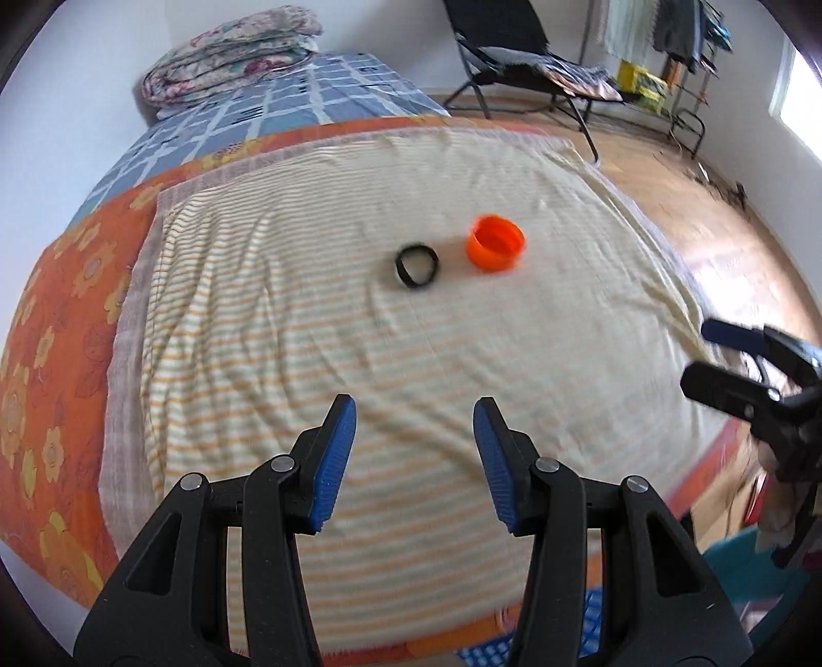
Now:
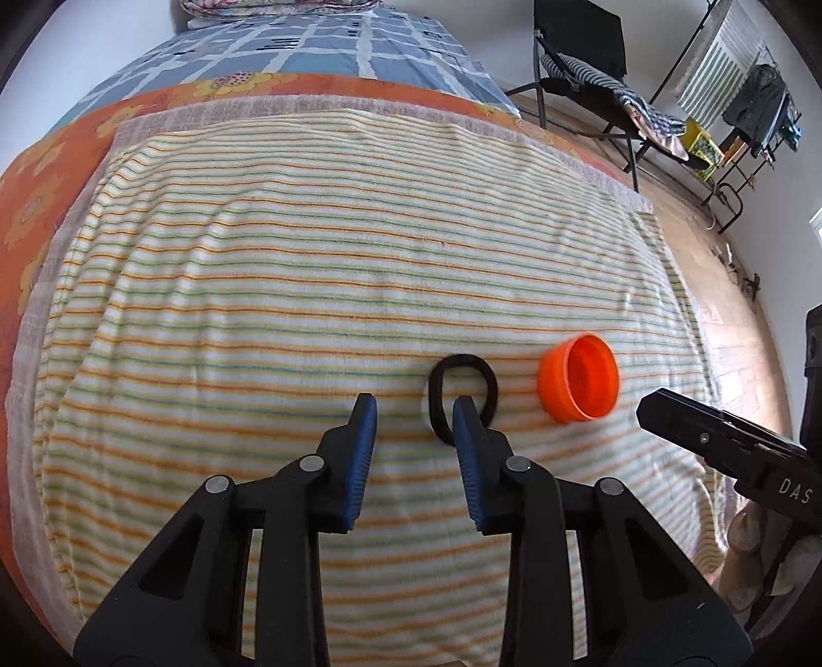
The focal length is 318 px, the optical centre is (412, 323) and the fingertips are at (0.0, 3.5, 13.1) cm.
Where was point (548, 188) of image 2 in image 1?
[466, 154]
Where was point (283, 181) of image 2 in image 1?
[293, 196]
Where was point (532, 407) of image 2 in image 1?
[465, 265]
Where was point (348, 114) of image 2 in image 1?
[320, 151]
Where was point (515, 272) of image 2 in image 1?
[442, 204]
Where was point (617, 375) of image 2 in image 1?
[521, 235]
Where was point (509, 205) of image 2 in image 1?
[436, 172]
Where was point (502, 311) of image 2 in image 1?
[436, 223]
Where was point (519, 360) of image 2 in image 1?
[451, 244]
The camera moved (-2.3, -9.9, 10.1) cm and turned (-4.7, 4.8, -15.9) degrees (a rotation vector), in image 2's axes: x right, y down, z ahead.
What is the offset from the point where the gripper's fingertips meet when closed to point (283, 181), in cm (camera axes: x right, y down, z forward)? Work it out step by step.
Match in image 1: (293, 196)
Lens distortion: too large to triangulate
Depth ≈ 17.2 cm
Right of the camera ≈ -8.0 cm
Down from the camera ≈ -8.8 cm
Offset = (right, down, depth) - fingertips = (-8.0, -8.8, 17.2) - (0.0, 3.5, 13.1) = (-8.0, -12.3, 4.1) cm
If I closed now, would that point be between the fingertips? no
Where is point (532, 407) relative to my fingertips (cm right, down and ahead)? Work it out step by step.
Match in image 1: (465, 265)
Lens distortion: small
Without the rotation = (465, 265) rotated by (4.7, -4.8, 15.9) degrees = (456, 252)
Shift in y = 252 - 407 = -155 px
Pixels from centre = 252 - 323 = -71 px
Depth = (focal length × move down - pixels from centre × move ahead) / shift = (318 × (-9.9) - (-71) × 10.1) / (-155) = (-3148.2 - (-717.1)) / (-155) = -2431.1 / (-155) = 15.7 cm
Right of the camera ≈ 6.4 cm
Down from the camera ≈ 4.5 cm
Offset = (right, down, depth) - fingertips = (6.4, 4.5, 15.7) - (0.0, 3.5, 13.1) = (6.4, 1.0, 2.6) cm
If I closed now, would that point be between the fingertips? no
